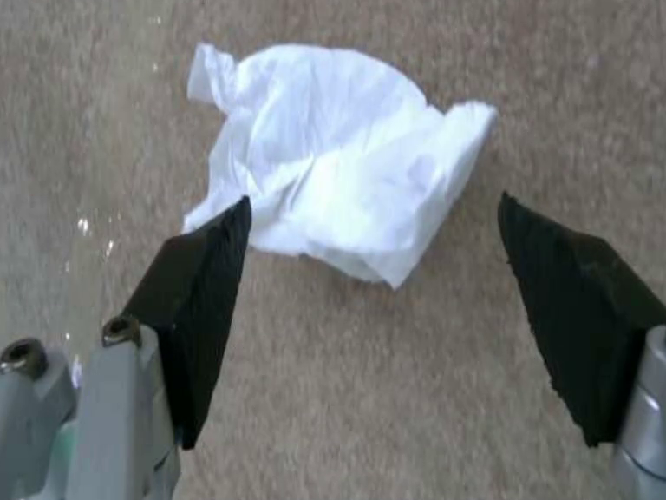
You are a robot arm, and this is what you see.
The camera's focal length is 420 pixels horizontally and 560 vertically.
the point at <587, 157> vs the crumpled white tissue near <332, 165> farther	The crumpled white tissue near <332, 165>
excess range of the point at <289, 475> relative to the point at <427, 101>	0.067 m
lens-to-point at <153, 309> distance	0.084 m
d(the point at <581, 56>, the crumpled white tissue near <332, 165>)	0.084 m
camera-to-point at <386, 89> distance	0.151 m
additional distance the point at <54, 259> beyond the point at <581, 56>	0.188 m
